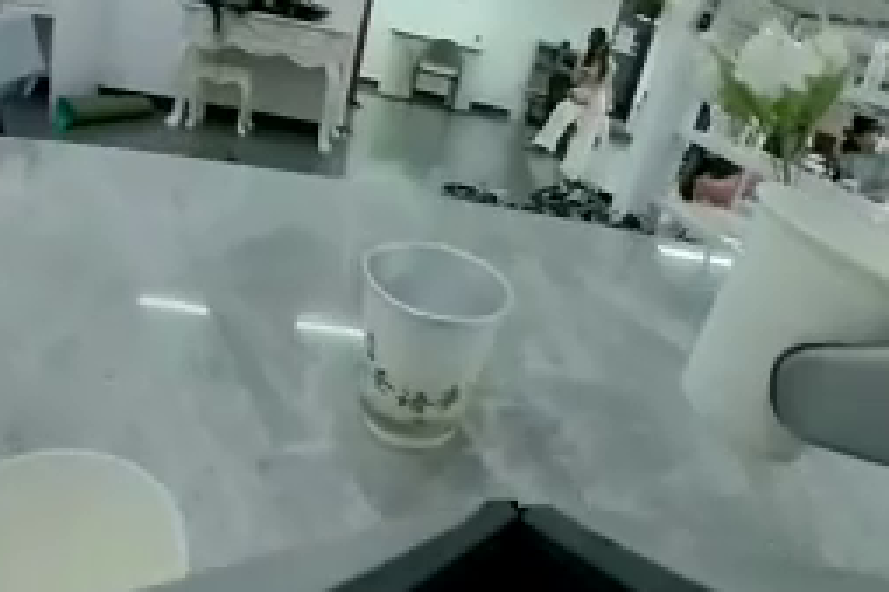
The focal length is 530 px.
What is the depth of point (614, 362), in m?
0.393
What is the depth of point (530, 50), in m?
5.335
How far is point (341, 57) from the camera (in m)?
2.920
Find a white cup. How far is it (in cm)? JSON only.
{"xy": [432, 380], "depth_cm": 23.6}
